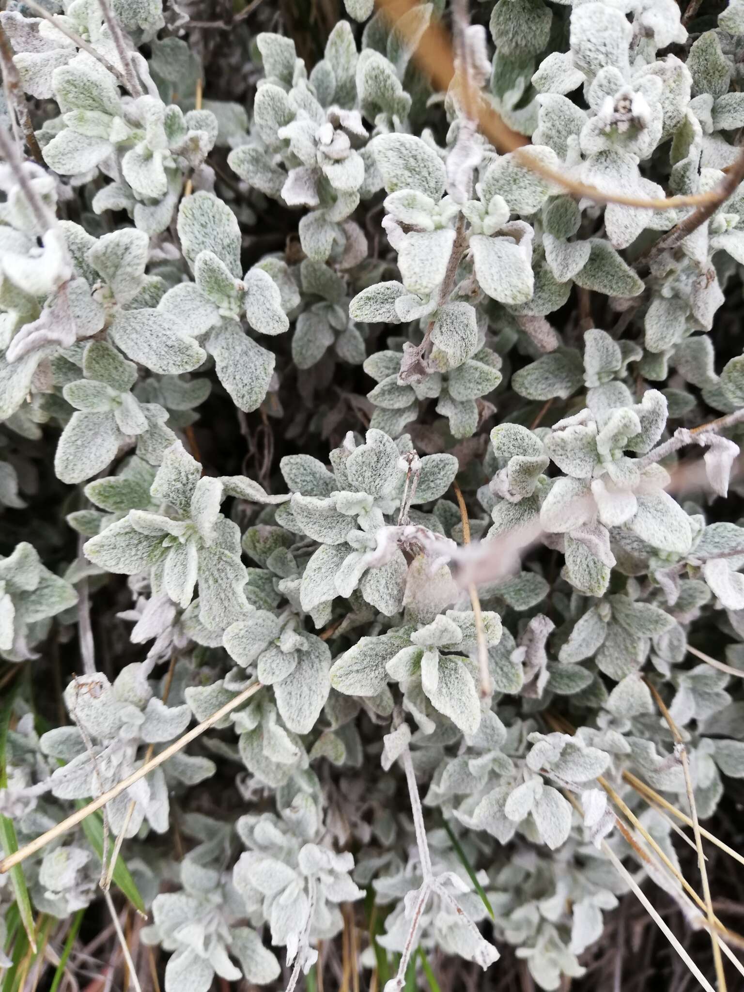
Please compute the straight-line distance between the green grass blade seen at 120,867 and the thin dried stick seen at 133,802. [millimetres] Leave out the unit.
31

